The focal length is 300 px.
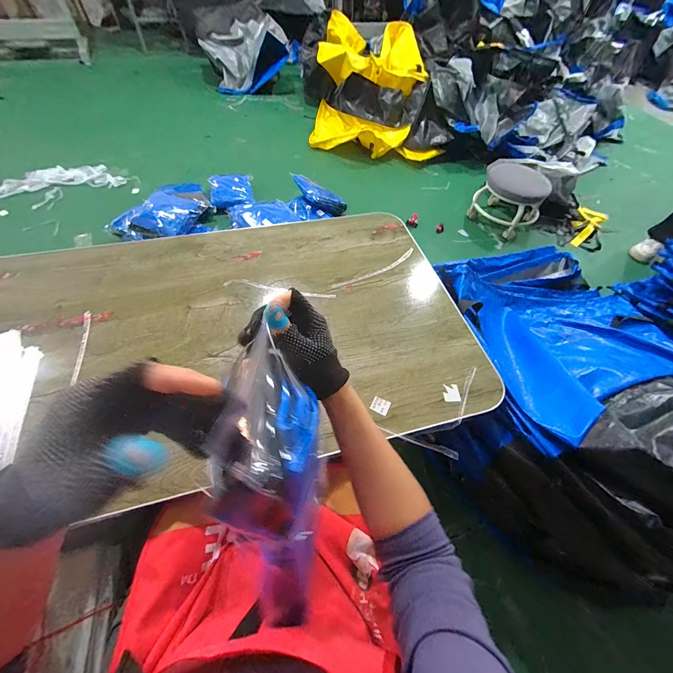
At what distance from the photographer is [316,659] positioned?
8.91 inches

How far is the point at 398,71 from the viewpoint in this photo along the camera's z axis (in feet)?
6.098

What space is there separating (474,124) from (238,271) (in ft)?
6.348

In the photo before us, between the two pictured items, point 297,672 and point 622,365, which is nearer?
point 297,672

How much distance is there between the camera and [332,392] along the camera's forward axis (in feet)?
1.087

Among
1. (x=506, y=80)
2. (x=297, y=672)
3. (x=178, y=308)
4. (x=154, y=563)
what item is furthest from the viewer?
(x=506, y=80)

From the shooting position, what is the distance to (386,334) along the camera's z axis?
614mm

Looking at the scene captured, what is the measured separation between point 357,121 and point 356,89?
178mm

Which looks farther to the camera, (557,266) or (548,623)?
(557,266)

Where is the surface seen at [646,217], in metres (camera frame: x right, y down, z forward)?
(1.672, -0.643, 1.621)

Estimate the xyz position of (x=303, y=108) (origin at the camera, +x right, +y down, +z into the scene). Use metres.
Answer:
(-0.256, -1.758, 2.319)

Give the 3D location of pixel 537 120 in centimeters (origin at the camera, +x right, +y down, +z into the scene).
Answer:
(132.4, -142.5, 198.3)

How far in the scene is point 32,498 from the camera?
155mm

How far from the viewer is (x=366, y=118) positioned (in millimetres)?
2016

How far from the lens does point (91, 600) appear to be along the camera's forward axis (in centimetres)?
69.0

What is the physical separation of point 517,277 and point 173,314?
1.034 m

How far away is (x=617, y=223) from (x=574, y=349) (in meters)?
1.545

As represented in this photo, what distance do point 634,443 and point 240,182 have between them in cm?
174.3

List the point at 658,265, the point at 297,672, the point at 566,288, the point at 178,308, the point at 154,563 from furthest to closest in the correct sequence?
1. the point at 658,265
2. the point at 566,288
3. the point at 178,308
4. the point at 154,563
5. the point at 297,672

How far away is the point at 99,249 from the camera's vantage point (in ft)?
2.249

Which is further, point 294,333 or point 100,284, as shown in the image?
point 100,284

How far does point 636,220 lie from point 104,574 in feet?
8.725

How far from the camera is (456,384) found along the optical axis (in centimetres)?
55.6
